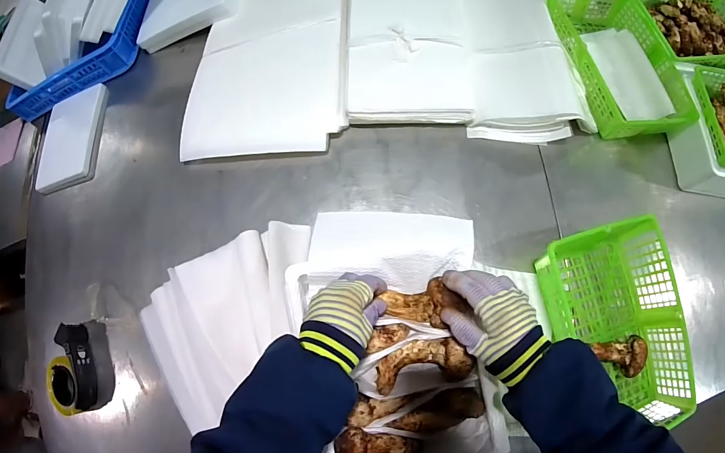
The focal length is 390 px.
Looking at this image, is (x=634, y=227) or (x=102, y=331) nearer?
(x=634, y=227)

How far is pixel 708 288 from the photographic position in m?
0.537

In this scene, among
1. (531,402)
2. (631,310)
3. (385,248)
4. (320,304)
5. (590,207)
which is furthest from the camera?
(590,207)

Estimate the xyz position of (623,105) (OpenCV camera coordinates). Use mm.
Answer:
(506, -269, 625)

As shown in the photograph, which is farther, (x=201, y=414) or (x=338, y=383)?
(x=201, y=414)

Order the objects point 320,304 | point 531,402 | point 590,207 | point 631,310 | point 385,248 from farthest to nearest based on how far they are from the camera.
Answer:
point 590,207 → point 631,310 → point 385,248 → point 320,304 → point 531,402

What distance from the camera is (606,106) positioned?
561mm

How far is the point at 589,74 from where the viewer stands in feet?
1.910

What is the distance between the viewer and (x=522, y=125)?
1.976ft

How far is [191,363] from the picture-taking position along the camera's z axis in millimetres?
509

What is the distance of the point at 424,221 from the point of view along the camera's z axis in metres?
0.487

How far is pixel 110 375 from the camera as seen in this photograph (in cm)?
55.8

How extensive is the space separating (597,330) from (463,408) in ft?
1.009

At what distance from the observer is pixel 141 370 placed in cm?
55.4

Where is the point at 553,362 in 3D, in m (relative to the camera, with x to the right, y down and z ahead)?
(0.187, 0.130, 0.329)

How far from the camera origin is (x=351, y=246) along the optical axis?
0.471m

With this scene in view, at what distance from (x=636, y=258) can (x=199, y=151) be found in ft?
2.570

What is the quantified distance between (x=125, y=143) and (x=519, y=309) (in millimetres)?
759

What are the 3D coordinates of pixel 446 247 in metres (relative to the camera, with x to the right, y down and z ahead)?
(0.102, 0.024, 0.461)

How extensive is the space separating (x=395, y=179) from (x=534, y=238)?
24.5 cm

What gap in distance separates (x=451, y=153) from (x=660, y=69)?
1.594 feet

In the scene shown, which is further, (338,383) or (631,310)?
(631,310)

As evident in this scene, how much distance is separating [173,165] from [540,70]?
655 millimetres
